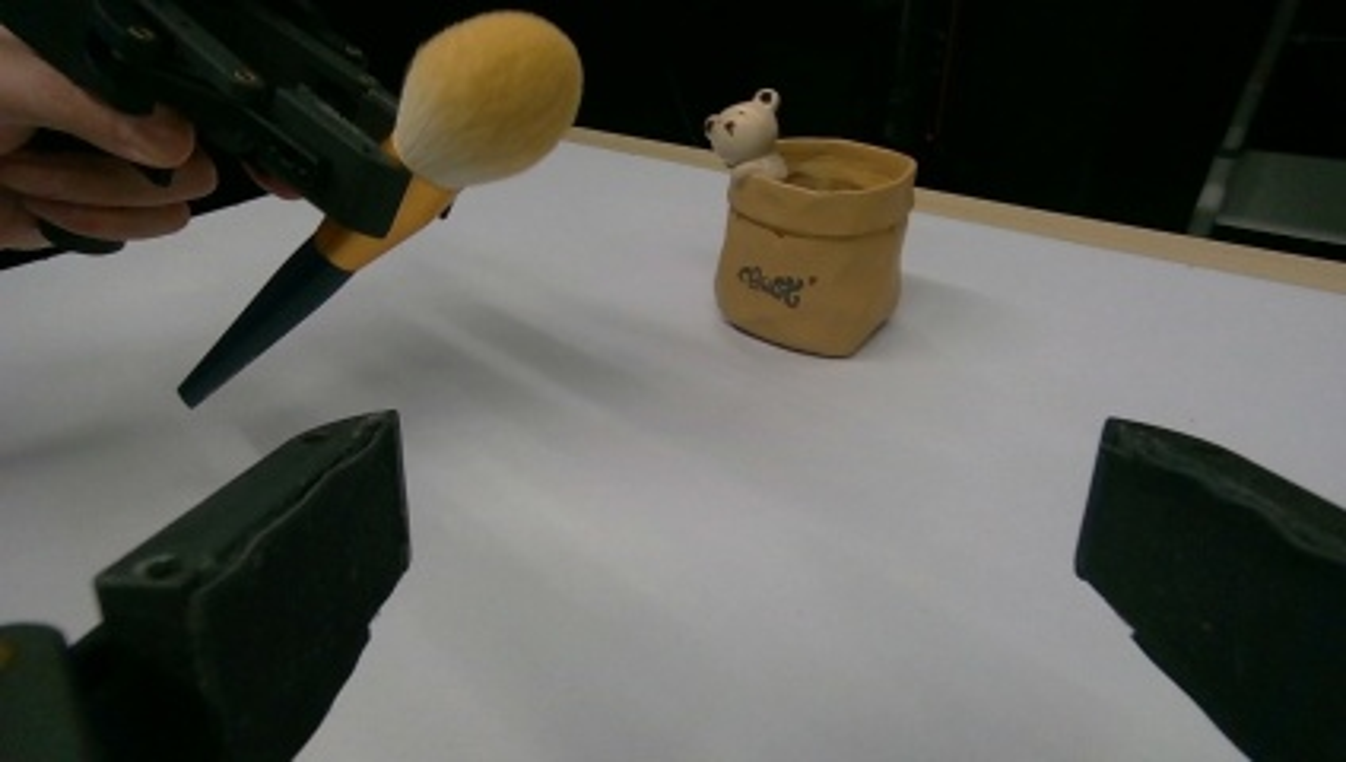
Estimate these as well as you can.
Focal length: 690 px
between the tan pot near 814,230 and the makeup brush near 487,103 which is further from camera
The tan pot is the more distant one.
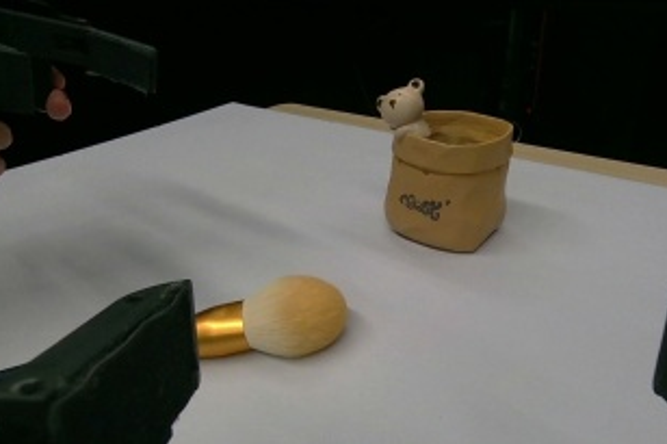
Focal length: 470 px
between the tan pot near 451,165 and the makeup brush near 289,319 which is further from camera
The tan pot is the more distant one.
